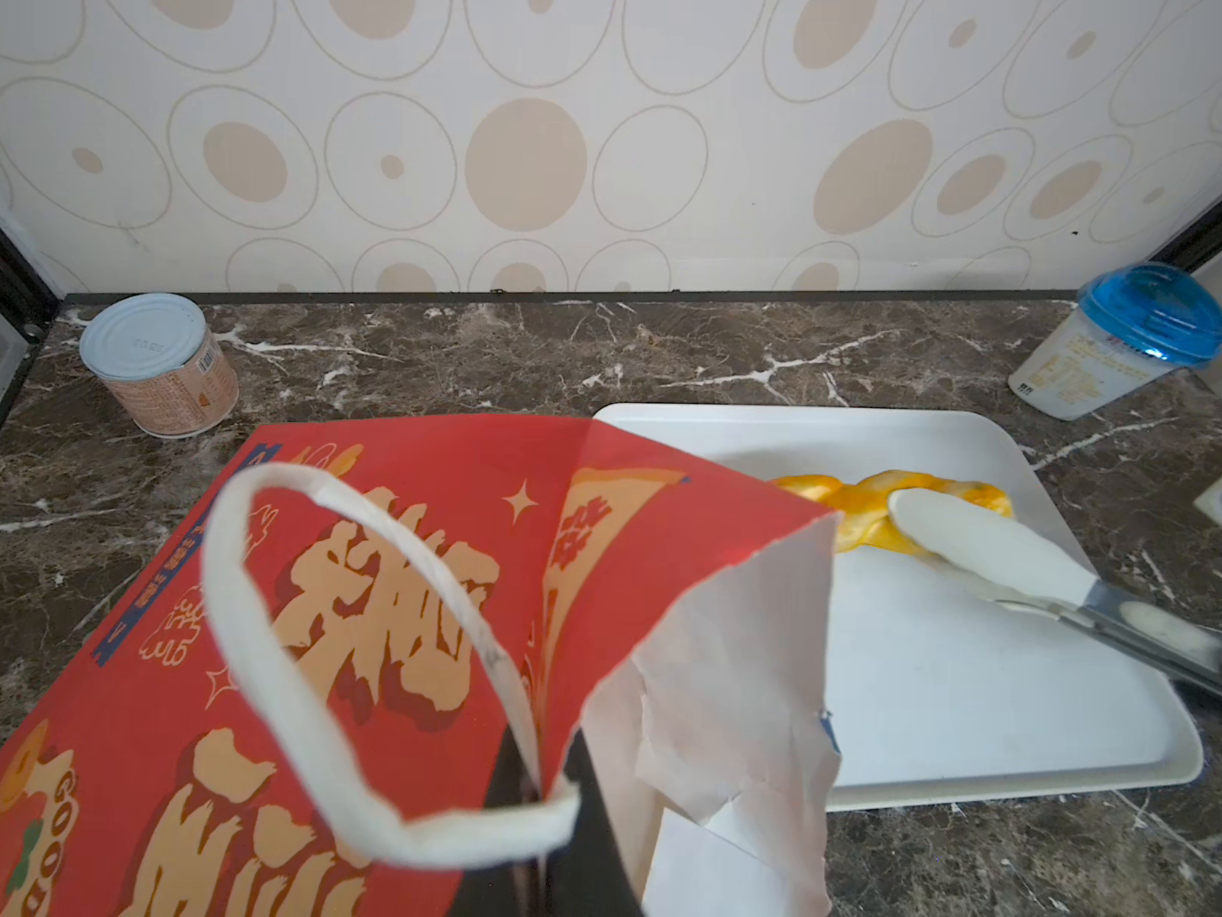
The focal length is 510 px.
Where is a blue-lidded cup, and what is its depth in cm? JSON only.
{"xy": [1144, 326], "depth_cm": 40.5}
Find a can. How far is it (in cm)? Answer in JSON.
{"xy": [151, 351], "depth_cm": 34.2}
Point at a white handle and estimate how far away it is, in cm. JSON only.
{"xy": [451, 838], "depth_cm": 6.7}
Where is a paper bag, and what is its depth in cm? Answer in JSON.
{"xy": [141, 807], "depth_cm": 13.4}
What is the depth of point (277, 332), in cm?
44.2
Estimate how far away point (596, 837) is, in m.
0.067
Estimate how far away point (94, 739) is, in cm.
15.5
